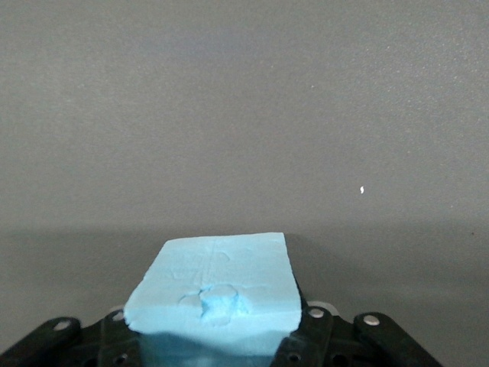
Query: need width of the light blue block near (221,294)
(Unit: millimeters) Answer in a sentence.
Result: The span of the light blue block near (221,294) from edge to edge is 60 mm.
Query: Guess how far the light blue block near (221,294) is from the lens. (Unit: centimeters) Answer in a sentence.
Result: The estimated depth of the light blue block near (221,294) from the camera is 10.3 cm.
